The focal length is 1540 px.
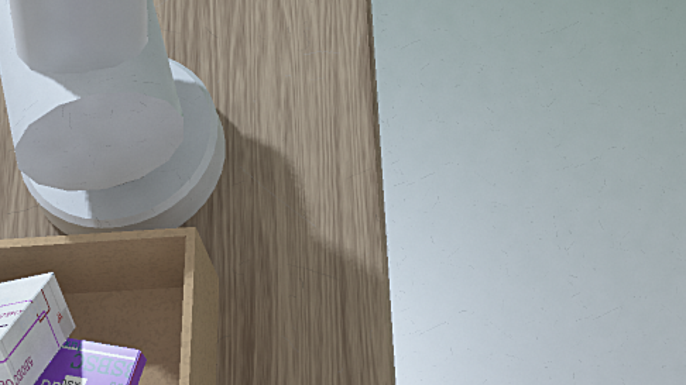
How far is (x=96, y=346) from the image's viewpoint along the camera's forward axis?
3.036 feet

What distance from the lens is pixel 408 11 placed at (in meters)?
2.001

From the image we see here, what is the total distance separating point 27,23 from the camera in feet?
2.857

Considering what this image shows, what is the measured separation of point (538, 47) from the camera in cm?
195.0

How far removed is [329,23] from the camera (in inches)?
43.09

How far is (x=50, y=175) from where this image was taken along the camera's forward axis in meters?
0.948

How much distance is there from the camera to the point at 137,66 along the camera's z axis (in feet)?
2.994

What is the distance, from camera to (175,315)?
3.269 ft

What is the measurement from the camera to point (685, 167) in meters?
1.845
